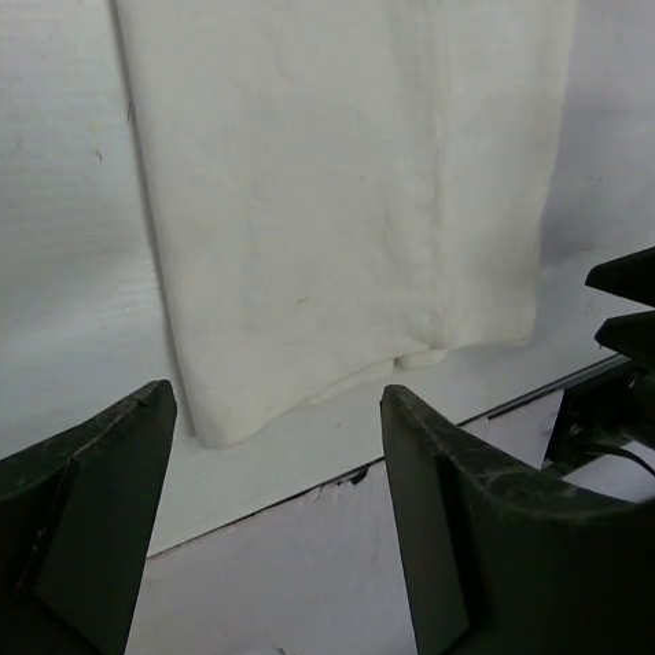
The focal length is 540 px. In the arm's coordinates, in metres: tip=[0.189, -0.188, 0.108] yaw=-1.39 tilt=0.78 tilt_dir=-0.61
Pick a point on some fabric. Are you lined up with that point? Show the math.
Fabric: pixel (349, 157)
Spot straight below the gripper: (158, 312)
Error right in the picture ≈ 0.091 m
Error up in the picture ≈ 0.057 m
Picture right, in the arm's axes = (cos(yaw), sin(yaw)) = (cos(-1.39), sin(-1.39)) = (0.180, -0.984)
Picture up, in the arm's axes = (-sin(yaw), cos(yaw)) = (0.984, 0.180)
Move = error right × picture right + error up × picture up = 0.091 × (0.180, -0.984) + 0.057 × (0.984, 0.180) = (0.072, -0.079) m
Goal = tip + move = (0.189, -0.188) + (0.072, -0.079) = (0.261, -0.267) m
Length of the move = √(0.072² + (-0.079)²) = 0.107 m
Lined up (within 0.02 m)? 0.107 ≥ 0.02, so no
